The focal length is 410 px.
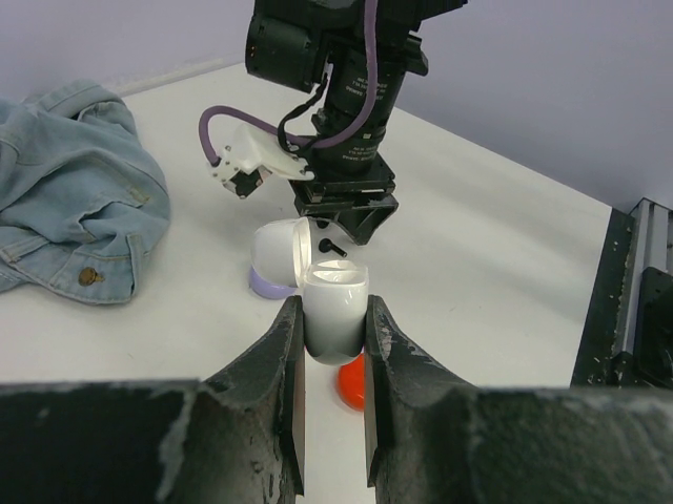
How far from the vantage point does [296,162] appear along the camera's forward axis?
35.4 cm

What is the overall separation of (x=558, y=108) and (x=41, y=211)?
0.747 metres

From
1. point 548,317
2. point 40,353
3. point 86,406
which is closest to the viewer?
point 86,406

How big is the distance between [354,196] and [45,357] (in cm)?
28.3

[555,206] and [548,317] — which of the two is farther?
[555,206]

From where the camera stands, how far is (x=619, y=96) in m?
0.634

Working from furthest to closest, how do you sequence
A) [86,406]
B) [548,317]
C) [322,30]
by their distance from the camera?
1. [548,317]
2. [322,30]
3. [86,406]

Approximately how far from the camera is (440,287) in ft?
1.479

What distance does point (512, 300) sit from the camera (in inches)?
18.00

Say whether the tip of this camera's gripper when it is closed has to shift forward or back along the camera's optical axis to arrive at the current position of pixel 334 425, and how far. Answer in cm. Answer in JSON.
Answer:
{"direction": "forward", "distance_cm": 17.1}

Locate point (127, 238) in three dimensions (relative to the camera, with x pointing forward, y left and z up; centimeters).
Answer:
(34.7, 18.3, 1.0)

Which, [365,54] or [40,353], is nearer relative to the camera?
[365,54]

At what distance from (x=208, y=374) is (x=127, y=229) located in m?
0.144

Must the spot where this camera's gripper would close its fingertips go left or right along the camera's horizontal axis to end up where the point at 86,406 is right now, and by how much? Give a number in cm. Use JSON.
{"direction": "left", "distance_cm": 1.8}

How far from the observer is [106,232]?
1.131ft

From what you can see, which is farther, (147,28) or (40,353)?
(147,28)

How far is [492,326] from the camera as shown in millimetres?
426

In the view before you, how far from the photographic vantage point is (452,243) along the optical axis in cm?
51.0

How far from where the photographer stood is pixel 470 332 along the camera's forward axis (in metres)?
0.414

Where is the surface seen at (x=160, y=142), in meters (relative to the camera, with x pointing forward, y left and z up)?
(0.549, 0.246, 0.147)

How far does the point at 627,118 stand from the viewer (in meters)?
0.644

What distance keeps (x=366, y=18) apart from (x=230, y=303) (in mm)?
263

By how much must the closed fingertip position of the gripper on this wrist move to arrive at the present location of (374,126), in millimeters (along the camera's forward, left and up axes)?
(185, -28, 121)

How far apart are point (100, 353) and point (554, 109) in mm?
740

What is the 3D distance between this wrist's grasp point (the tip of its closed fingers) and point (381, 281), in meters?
0.295

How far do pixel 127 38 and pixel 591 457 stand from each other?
722mm

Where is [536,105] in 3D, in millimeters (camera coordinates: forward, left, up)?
(705, -336, 253)
